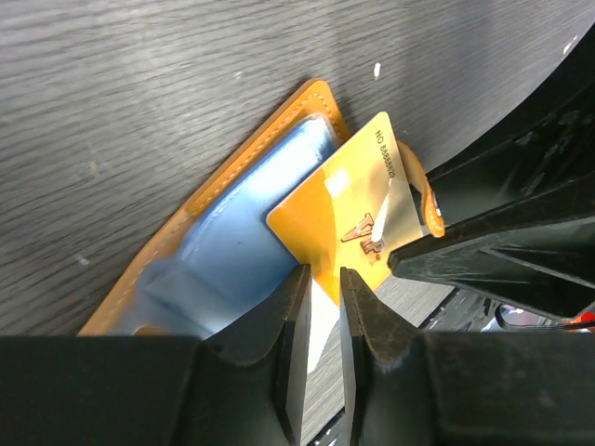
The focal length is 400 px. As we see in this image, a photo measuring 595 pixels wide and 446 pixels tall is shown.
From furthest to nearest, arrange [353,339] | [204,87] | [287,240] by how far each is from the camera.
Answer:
[287,240]
[204,87]
[353,339]

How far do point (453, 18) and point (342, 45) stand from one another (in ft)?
0.23

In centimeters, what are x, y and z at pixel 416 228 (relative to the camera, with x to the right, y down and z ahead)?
(5.3, 0.2, 17.4)

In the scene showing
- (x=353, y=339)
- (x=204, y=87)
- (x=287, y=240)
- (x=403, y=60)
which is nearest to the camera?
(x=353, y=339)

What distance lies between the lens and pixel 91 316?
0.354 ft

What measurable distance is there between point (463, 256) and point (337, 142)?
0.07 m

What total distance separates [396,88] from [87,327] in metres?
0.14

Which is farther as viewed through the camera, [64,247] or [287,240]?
[287,240]

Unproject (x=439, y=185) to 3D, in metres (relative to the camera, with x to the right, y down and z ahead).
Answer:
(0.060, -0.016, 0.166)

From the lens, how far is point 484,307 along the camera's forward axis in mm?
374

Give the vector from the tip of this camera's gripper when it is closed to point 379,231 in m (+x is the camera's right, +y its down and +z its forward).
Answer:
(0.024, -0.015, 0.008)

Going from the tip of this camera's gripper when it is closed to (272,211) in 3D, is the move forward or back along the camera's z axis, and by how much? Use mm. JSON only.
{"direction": "back", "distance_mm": 26}

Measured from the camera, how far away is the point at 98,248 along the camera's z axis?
0.337 ft

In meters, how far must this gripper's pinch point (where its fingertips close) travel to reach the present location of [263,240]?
0.03

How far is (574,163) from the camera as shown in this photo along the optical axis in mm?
148

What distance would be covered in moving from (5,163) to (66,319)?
4.1cm

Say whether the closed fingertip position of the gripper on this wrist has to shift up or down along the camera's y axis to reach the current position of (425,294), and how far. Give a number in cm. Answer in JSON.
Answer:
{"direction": "down", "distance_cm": 3.0}

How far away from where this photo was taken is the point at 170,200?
0.11 metres

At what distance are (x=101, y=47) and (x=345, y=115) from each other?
8.2 cm

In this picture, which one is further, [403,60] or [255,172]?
[403,60]

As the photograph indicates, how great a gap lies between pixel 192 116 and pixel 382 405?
0.08m

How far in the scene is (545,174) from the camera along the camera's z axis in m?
0.16

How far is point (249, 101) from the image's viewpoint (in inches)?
4.57

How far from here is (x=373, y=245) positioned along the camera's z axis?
0.16 m

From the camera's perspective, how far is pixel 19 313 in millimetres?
96

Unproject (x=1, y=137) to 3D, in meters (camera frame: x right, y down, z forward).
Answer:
(-0.057, -0.016, 0.082)

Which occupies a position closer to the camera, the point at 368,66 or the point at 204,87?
the point at 204,87
